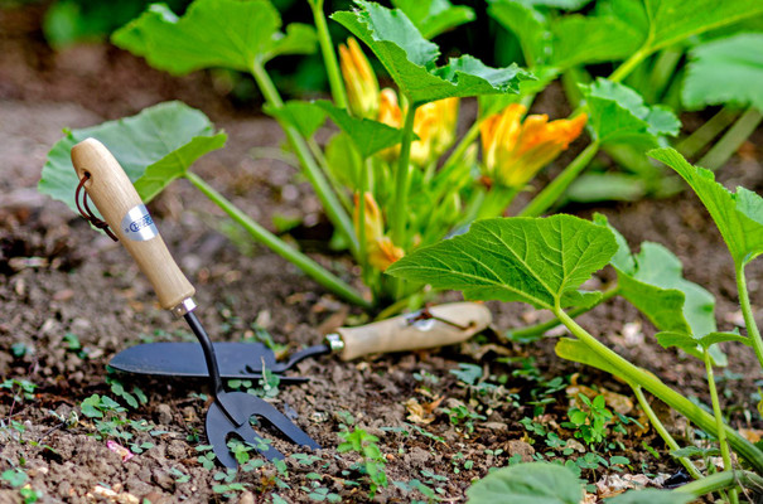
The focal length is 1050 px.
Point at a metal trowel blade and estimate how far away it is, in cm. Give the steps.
Position in the image: (194, 359)
Edges: (111, 359), (305, 379)
Span in the image = √((305 - 111)² + (379 - 359)²) = 195 px
True span ≈ 14.6 cm
Depth = focal length × true span / span in the image = 1050 × 14.6 / 195 = 78.6 cm
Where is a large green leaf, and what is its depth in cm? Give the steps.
Position in the image: (516, 260)
Edges: (387, 270), (614, 252)
Span in the image = √((614 - 387)² + (270 - 252)²) = 228 px
True span ≈ 15.5 cm
Depth = focal length × true span / span in the image = 1050 × 15.5 / 228 = 71.4 cm
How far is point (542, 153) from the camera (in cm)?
85.7
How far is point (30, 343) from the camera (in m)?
0.820
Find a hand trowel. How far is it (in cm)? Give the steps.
Position in the image: (339, 340)
Edges: (112, 367), (491, 318)
Span in the image = √((491 - 112)² + (367 - 318)²) = 382 px
True span ≈ 30.3 cm
Depth = focal length × true span / span in the image = 1050 × 30.3 / 382 = 83.3 cm
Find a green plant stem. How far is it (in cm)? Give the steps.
Position in the image: (309, 161)
Edges: (254, 63), (357, 252)
Span in the image = √((357 - 254)² + (252 - 63)²) = 215 px
True span ≈ 19.7 cm
Depth = focal length × true span / span in the image = 1050 × 19.7 / 215 = 96.2 cm
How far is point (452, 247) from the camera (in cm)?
71.1
